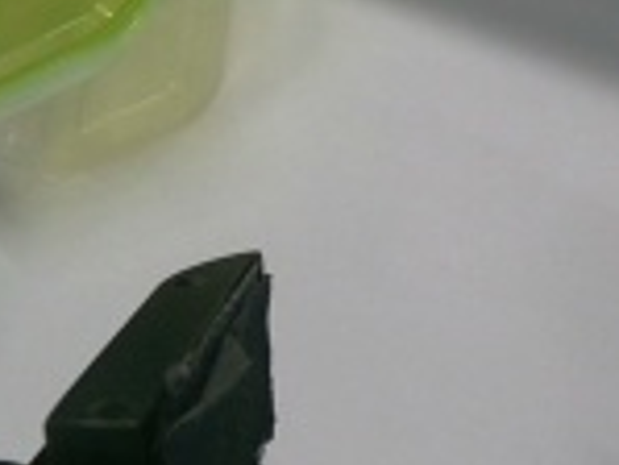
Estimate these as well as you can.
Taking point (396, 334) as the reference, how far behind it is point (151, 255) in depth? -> 2.8 in
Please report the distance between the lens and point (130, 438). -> 2.8 in
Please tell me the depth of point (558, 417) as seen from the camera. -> 7.4 in
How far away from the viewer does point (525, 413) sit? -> 7.6 in
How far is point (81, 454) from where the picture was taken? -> 2.8 in
